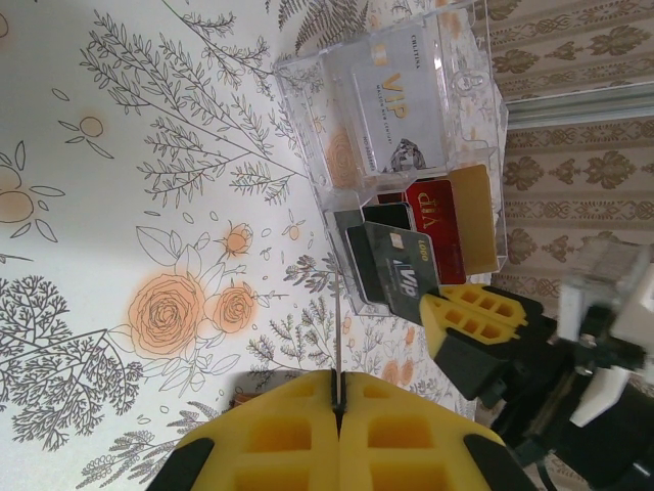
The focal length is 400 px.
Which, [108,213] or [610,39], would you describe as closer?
[108,213]

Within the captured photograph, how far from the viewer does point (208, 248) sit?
208 millimetres

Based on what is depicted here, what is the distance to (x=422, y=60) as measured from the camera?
0.228 m

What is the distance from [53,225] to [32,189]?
1.5cm

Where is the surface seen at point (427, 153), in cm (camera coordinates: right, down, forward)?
(6.3, -6.0, 25.7)

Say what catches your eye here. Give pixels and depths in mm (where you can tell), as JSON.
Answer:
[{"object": "clear plastic box", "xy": [409, 153]}, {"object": "red VIP card", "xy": [434, 226], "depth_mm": 285}, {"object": "gold card", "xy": [475, 219], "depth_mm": 286}, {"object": "white VIP card", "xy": [393, 114], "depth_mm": 250}]

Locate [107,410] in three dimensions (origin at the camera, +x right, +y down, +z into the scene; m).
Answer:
(-0.096, 0.071, 0.171)

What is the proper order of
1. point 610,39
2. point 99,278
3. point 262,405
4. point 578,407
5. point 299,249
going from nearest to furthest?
point 262,405, point 99,278, point 578,407, point 299,249, point 610,39

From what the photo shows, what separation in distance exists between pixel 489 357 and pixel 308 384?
0.166 metres

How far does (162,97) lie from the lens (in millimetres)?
182

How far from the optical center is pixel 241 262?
22.7cm

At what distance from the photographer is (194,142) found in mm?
197

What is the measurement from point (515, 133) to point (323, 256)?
2.151ft

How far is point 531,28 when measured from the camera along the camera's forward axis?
55.6 cm

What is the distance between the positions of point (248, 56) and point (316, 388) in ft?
0.656

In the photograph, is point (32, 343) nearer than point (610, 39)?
Yes

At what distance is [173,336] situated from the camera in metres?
0.194

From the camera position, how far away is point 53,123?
14.8 centimetres
